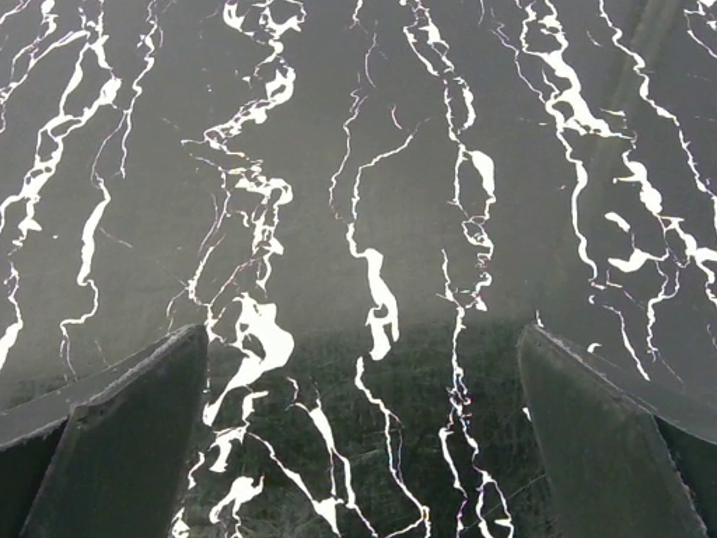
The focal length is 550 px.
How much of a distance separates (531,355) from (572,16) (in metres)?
0.24

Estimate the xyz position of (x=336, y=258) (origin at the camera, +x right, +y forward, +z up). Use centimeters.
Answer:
(-1.0, 25.1, 0.5)

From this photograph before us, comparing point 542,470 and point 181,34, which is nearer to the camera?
point 542,470

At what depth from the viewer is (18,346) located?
0.25 metres

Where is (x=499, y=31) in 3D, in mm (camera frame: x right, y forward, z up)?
(79, 304, 133)

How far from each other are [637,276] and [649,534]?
0.549ft

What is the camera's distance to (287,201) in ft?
0.88

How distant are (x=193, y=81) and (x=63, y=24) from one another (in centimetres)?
12.2

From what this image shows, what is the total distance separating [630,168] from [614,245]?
0.04 m

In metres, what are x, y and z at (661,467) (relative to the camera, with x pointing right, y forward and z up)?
(0.043, 0.077, -0.028)

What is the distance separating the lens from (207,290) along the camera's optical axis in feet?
0.83

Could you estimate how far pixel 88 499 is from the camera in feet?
0.28

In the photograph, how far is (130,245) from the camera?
270mm

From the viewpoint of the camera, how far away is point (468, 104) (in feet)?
0.93

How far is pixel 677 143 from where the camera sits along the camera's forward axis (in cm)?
25.4

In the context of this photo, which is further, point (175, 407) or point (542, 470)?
point (542, 470)

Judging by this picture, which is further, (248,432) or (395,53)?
(395,53)

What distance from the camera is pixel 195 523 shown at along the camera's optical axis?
206mm

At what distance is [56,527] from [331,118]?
0.24m

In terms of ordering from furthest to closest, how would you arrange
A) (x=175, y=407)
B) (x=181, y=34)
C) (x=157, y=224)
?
(x=181, y=34) > (x=157, y=224) > (x=175, y=407)

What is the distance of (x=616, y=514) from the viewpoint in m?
0.09

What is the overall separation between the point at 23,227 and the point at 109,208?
0.05m

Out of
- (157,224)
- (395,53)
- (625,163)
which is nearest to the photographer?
(625,163)
